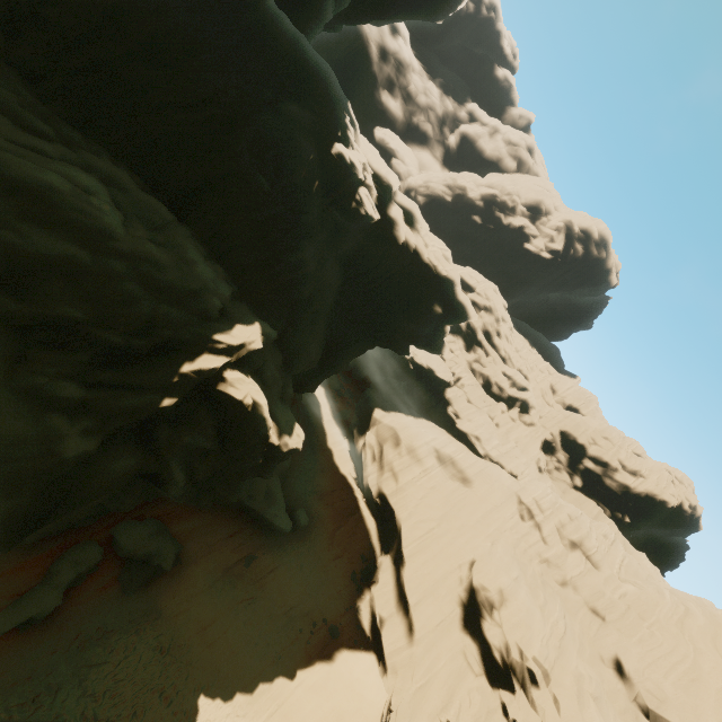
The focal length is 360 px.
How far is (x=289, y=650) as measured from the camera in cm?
2084

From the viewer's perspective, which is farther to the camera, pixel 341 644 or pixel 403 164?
pixel 403 164

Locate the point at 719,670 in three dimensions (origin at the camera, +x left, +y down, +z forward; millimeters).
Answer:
(-21193, 18322, 21359)

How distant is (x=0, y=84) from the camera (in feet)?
38.8

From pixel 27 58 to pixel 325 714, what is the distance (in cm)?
3131

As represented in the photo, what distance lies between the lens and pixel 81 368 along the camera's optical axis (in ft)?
35.9

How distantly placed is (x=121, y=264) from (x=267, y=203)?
25.5ft

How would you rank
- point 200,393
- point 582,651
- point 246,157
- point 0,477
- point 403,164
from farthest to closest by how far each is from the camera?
point 403,164 > point 582,651 > point 246,157 > point 200,393 > point 0,477

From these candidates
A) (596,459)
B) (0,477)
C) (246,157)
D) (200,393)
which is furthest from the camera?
(596,459)

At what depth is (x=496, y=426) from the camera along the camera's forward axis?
42531 mm

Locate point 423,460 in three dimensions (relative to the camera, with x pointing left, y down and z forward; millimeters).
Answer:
(-5788, 9230, 33375)

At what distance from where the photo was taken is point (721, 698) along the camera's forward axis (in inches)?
803

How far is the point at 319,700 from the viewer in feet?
63.8

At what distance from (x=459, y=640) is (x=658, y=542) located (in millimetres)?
41270

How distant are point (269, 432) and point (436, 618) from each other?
1793 cm

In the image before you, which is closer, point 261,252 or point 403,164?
point 261,252

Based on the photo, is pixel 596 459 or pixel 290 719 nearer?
pixel 290 719

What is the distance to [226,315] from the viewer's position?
15.2 meters

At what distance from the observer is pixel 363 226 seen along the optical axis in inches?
835

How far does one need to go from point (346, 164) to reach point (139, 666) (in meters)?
24.9

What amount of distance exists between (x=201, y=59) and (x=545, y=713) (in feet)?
115

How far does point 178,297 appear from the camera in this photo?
43.4 ft

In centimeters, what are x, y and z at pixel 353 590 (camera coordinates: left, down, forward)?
(53, 1662, 2614)
